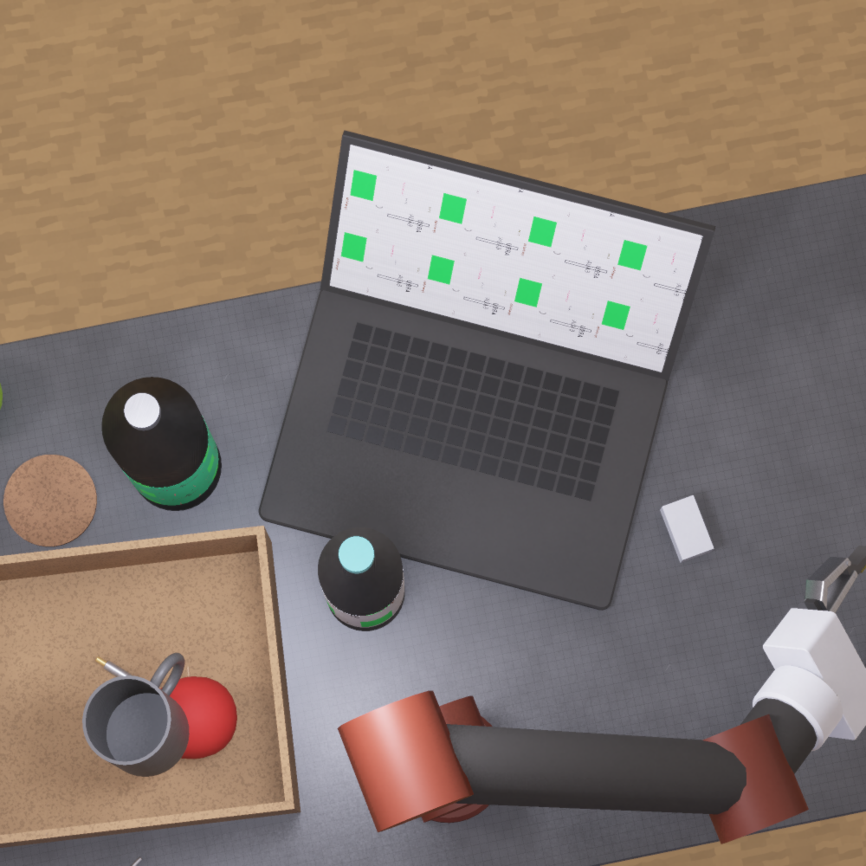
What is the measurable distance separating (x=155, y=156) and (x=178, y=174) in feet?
0.132

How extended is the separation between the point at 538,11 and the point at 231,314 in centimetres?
114.8

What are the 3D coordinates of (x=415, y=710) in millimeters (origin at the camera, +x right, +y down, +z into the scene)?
(-14, 222, 2173)

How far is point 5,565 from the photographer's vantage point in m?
2.512

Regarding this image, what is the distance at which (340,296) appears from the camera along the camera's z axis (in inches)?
104.27

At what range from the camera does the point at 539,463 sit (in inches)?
103.15

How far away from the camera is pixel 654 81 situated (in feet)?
11.946

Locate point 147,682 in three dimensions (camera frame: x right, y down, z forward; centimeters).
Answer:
(-25.4, 22.2, 242.2)

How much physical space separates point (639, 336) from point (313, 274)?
42.13 inches

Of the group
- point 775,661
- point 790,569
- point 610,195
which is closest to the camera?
point 775,661

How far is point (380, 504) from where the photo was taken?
2615 millimetres

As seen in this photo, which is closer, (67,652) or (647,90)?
(67,652)

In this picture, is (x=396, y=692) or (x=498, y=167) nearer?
(x=396, y=692)

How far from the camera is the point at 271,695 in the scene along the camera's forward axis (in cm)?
259.4

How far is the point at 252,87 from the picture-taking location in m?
3.641

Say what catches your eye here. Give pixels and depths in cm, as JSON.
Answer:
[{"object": "plug", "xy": [112, 668], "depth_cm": 258.9}, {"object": "coaster", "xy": [50, 500], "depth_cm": 262.4}]

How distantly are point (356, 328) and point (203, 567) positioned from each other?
0.900ft

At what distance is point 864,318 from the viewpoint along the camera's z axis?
265.6cm
